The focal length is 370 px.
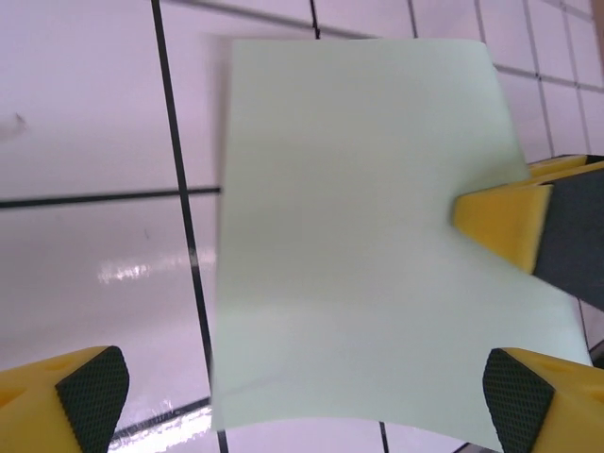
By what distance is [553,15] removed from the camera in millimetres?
439

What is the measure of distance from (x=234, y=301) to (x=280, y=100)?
0.110 meters

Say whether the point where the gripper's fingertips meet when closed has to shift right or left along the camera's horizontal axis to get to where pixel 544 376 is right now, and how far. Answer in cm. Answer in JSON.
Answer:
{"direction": "right", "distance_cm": 4.7}

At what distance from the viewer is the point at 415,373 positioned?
193 mm

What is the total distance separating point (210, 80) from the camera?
0.194m

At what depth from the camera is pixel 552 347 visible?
17.0 cm

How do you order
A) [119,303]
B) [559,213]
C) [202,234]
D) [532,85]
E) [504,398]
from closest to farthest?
[504,398], [559,213], [119,303], [202,234], [532,85]

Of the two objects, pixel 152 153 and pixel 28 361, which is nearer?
pixel 28 361

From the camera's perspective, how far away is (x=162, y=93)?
0.180 metres

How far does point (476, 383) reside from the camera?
0.596ft

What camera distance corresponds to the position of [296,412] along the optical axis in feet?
0.655

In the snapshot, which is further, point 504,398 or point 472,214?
point 472,214

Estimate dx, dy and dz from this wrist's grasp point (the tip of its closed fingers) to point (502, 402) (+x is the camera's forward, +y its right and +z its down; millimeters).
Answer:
(-8, 46, 6)

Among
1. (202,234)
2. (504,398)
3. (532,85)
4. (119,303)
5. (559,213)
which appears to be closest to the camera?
(504,398)

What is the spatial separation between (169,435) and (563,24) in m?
0.589

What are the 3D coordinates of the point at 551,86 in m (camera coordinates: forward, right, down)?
(0.417, 0.284, -0.161)

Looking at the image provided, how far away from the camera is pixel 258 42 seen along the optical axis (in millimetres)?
209

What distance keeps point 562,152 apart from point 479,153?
0.320 meters

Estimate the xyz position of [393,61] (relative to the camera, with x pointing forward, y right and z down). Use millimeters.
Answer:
(191, 48, -86)

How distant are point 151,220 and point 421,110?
140 millimetres

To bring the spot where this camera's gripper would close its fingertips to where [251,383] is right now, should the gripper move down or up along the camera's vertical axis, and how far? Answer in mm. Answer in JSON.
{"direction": "down", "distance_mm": 44}

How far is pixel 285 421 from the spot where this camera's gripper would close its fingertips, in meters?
0.123

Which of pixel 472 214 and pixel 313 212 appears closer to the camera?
pixel 472 214

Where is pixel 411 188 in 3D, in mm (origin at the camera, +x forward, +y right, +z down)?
(184, 55, -20)

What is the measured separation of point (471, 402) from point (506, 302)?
5.4 centimetres

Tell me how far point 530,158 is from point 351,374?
0.305 metres

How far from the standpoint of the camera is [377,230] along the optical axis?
0.189 metres
